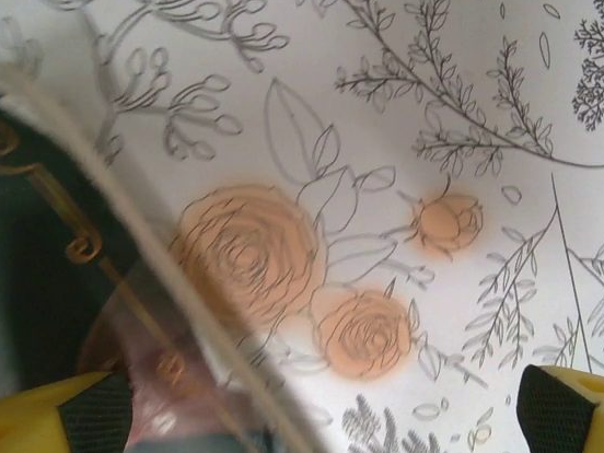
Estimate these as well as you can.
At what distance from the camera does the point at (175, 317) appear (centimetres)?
The point at (175, 317) is at a depth of 10.0 centimetres.
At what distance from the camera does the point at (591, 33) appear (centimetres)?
The point at (591, 33) is at a depth of 11.3 centimetres.
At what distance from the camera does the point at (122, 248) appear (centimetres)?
The point at (122, 248) is at a depth of 9.6 centimetres.
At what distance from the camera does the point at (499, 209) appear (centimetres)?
The point at (499, 209) is at a depth of 11.9 centimetres.
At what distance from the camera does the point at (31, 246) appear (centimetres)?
The point at (31, 246) is at a depth of 9.1 centimetres.
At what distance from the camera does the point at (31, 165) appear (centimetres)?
The point at (31, 165) is at a depth of 8.9 centimetres.
